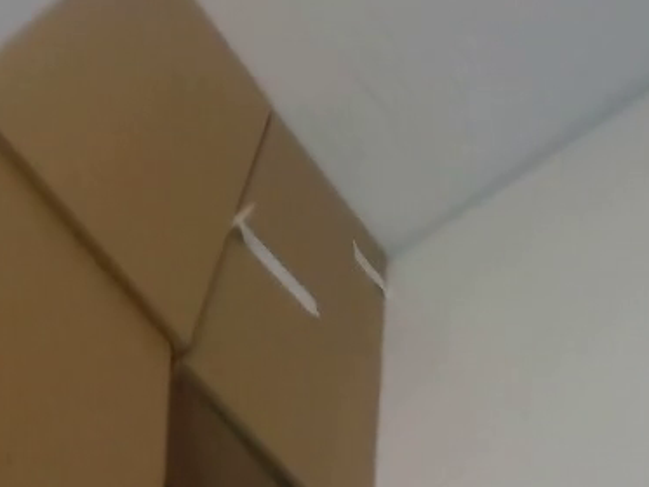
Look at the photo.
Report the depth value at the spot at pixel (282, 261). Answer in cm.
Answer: 61.1 cm
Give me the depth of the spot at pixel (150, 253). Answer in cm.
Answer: 48.0 cm
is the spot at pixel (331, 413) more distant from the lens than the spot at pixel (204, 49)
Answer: No
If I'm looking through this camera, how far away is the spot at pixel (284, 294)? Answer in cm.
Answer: 58.9 cm
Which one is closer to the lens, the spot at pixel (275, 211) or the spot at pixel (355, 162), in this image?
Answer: The spot at pixel (275, 211)
